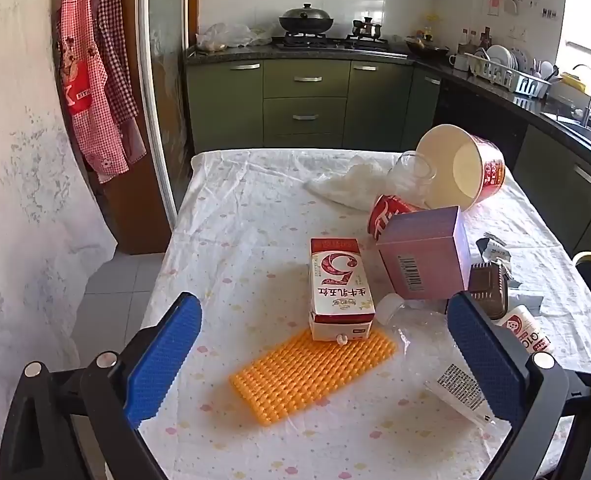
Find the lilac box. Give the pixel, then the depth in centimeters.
column 424, row 252, 26 cm
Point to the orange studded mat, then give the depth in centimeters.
column 313, row 375, 23 cm
